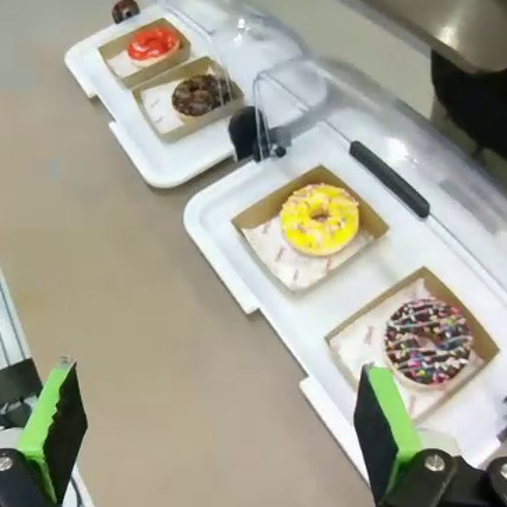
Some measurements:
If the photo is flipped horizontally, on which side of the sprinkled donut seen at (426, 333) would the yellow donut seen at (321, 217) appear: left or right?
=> right
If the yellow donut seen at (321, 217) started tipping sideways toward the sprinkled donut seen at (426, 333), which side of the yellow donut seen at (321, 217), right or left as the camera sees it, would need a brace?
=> right
